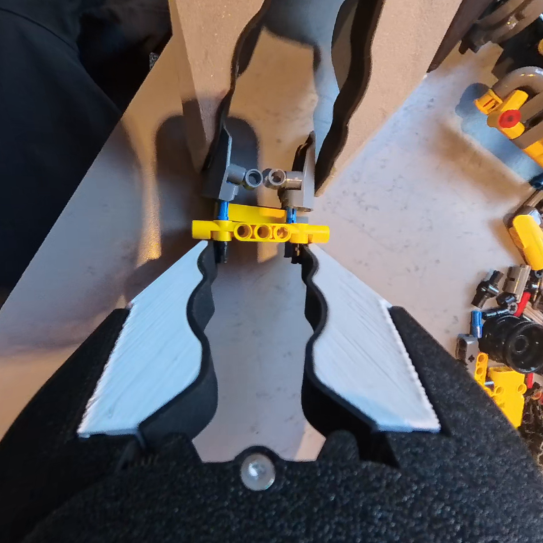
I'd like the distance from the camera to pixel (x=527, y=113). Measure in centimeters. 15.4
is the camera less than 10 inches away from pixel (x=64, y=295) yes
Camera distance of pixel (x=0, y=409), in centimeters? 14.2
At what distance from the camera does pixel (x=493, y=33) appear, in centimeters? 14.8
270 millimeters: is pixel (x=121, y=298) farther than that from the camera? no
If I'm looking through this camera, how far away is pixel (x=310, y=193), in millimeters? 140
